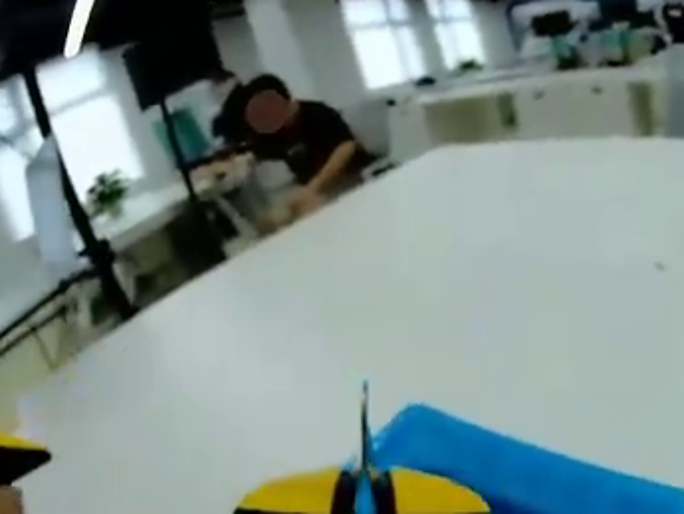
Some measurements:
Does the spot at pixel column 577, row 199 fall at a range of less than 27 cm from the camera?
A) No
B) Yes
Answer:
A
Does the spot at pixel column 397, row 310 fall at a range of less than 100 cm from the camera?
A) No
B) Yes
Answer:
B
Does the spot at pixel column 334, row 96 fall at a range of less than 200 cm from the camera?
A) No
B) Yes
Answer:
A
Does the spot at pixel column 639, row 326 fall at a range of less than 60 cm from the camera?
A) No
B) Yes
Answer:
B
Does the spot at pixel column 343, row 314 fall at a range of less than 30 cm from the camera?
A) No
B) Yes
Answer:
A
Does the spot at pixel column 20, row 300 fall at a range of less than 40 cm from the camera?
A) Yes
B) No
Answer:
B
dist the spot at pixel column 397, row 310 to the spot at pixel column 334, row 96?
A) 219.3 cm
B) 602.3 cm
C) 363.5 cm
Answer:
C
